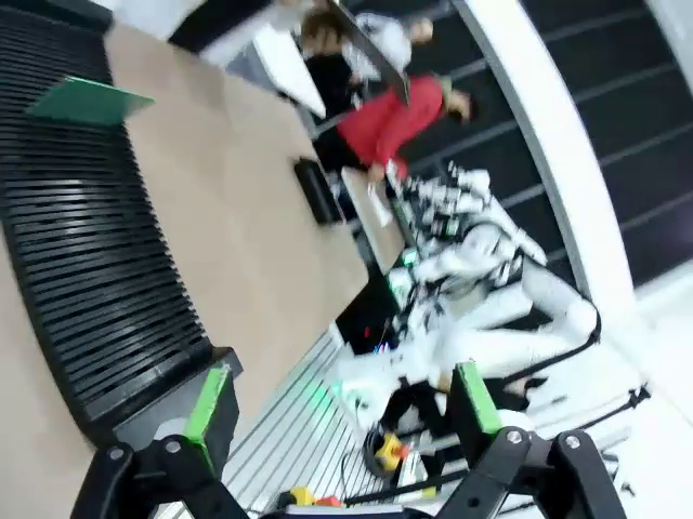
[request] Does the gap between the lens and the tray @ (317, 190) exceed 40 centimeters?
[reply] Yep.
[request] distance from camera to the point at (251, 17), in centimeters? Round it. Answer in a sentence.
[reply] In this image, the depth of the point at (251, 17) is roughly 63 centimeters.
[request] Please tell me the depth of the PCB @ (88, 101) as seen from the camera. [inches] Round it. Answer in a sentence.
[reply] The depth of the PCB @ (88, 101) is 11 inches.
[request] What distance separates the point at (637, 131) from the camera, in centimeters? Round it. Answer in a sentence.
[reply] Seen from the camera, the point at (637, 131) lies at a depth of 384 centimeters.
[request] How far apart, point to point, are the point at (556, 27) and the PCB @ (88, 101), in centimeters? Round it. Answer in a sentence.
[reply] The Euclidean distance from the point at (556, 27) to the PCB @ (88, 101) measures 535 centimeters.
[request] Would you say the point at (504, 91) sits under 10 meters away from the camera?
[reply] Yep.
